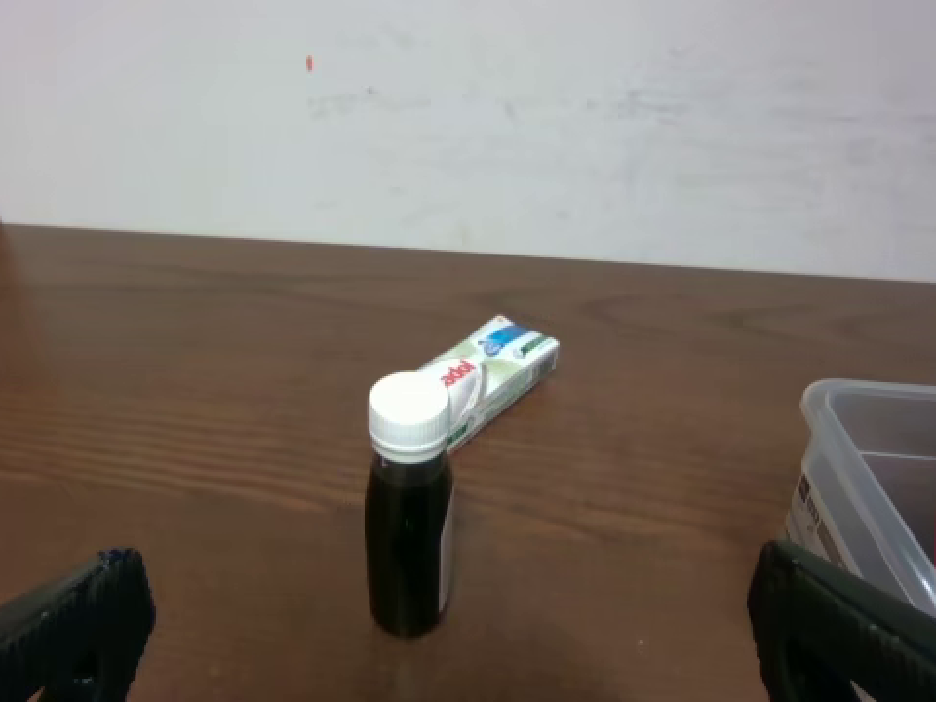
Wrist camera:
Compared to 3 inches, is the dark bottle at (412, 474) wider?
No.
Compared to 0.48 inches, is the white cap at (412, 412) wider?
Yes.
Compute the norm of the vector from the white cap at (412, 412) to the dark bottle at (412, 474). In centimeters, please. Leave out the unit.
2.4
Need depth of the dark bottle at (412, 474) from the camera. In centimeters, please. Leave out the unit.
23.4
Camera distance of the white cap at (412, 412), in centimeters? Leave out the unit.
22.7
